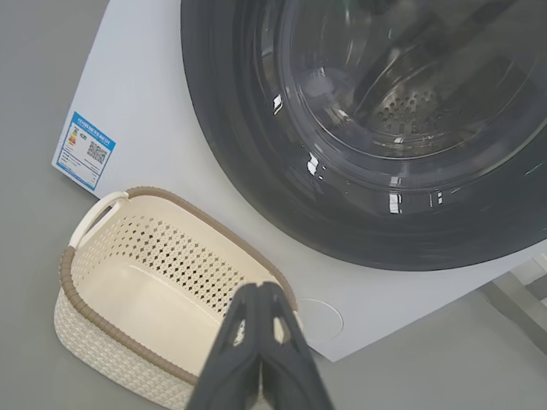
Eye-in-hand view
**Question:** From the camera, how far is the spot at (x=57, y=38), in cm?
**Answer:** About 79.8 cm

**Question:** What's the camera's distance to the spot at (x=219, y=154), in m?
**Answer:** About 0.463 m

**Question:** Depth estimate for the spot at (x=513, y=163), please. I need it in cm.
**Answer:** About 40.3 cm

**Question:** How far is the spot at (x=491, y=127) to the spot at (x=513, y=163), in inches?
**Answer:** About 1.9 in

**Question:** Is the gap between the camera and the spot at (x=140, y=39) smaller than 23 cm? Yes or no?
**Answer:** No

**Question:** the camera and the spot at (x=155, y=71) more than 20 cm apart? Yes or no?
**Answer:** Yes

